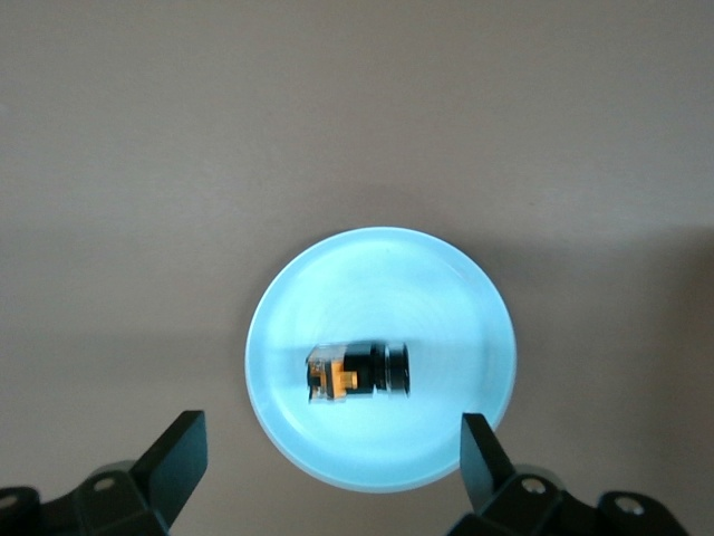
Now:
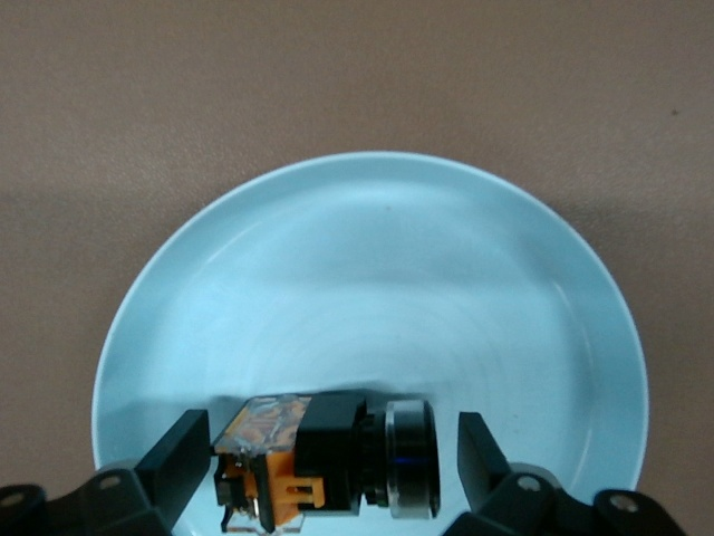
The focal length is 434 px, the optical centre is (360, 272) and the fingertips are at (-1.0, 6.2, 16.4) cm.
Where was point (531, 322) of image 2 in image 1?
[459, 307]
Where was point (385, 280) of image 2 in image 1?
[386, 286]
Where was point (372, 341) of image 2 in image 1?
[379, 316]
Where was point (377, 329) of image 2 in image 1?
[382, 310]
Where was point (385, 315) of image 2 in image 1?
[386, 303]
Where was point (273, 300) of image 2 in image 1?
[331, 295]
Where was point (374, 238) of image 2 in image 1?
[381, 265]
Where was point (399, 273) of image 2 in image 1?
[393, 282]
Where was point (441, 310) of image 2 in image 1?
[413, 301]
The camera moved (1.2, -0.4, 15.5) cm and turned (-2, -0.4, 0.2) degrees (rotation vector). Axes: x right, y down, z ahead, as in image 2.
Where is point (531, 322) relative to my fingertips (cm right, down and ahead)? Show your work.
Same point in image 1: (459, 307)
Lens distortion: small
Without the rotation = (459, 307) rotated by (2, 0.4, -0.2) degrees = (462, 291)
Shift in x = 462 - 531 = -69 px
Pixels from centre = 462 - 360 = 102 px
Depth = (focal length × move right - pixels from centre × move ahead) / shift = (434 × 1.2 - 102 × 15.5) / (-69) = (520.8 - 1581) / (-69) = -1060.2 / (-69) = 15.4 cm
Right of the camera = (x - centre x) × depth / focal length = (531 - 360) × 15.4 / 434 = 6.1 cm
Down from the camera = (y - centre y) × depth / focal length = (322 - 272) × 15.4 / 434 = 1.8 cm
From the fingertips = (right, down, depth) - fingertips = (6.1, 1.8, 15.4) - (-1.0, 6.2, 16.4) = (7.1, -4.4, -1.0) cm
Would the fingertips close on that exact spot? no
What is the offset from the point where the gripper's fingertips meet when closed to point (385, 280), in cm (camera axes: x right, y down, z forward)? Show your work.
Same point in image 1: (386, 286)
Lens distortion: small
Without the rotation = (386, 286) rotated by (2, 0.4, -0.2) degrees = (389, 271)
Shift in y = 271 - 280 = -9 px, too small to triangulate
Depth by eye ≈ 15.0 cm
Right of the camera = (x - centre x) × depth / focal length = (385 - 360) × 15.0 / 434 = 0.9 cm
Down from the camera = (y - centre y) × depth / focal length = (280 - 272) × 15.0 / 434 = 0.3 cm
From the fingertips = (right, down, depth) - fingertips = (0.9, 0.3, 15.0) - (-1.0, 6.2, 16.4) = (1.9, -5.9, -1.4) cm
Would the fingertips close on that exact spot? no
